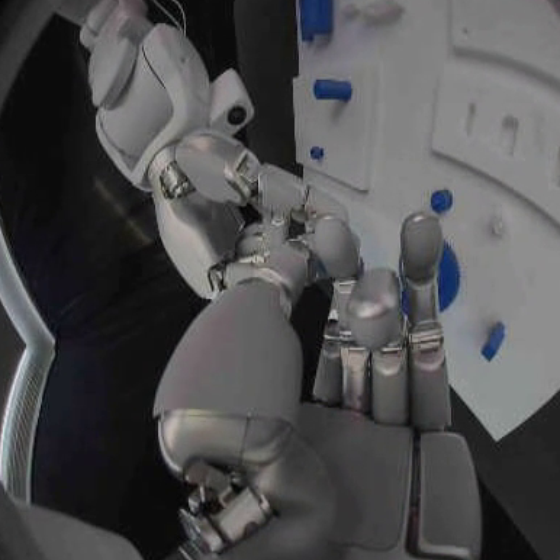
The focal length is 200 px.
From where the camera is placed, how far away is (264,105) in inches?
14.63

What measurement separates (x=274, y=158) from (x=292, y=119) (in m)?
0.121

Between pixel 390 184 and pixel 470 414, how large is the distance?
0.209 meters

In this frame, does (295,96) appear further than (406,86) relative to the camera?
Yes

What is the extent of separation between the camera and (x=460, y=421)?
13.2cm

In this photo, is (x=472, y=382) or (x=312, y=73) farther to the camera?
(x=312, y=73)

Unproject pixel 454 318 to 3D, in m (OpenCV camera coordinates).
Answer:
(0.152, 0.026, 0.127)

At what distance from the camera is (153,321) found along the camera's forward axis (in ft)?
3.202

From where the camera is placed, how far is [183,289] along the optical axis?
112.0cm

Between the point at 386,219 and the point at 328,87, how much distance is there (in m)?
0.117

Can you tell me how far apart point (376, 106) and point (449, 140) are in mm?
76

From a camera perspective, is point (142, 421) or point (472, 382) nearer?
point (472, 382)

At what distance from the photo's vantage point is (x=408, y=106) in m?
0.113

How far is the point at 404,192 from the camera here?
0.485ft

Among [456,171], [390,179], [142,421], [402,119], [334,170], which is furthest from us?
[142,421]

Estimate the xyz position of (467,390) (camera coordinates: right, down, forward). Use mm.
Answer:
(179, 86, 120)

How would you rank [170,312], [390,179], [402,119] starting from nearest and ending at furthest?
[402,119] → [390,179] → [170,312]

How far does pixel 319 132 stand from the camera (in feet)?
0.705

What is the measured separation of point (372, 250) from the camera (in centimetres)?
21.2

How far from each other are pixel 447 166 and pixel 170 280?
1415mm

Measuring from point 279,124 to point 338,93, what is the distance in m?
0.228

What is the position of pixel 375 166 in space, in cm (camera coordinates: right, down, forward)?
(9.2, -9.3, 17.0)

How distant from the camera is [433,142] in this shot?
101mm
